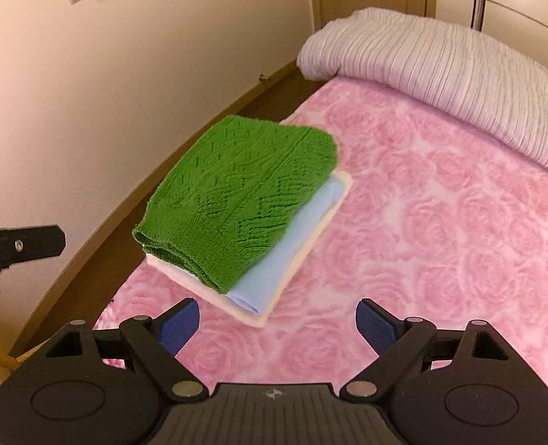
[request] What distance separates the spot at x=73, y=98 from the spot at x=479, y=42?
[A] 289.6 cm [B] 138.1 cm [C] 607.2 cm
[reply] B
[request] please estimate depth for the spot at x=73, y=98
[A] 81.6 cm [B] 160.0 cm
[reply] A
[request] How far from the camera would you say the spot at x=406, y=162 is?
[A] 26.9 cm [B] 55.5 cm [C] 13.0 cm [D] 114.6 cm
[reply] B
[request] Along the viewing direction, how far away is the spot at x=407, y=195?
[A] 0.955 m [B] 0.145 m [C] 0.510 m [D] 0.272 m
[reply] C
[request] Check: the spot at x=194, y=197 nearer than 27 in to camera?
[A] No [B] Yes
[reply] B
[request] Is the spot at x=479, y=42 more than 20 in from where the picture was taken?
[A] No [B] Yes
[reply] B
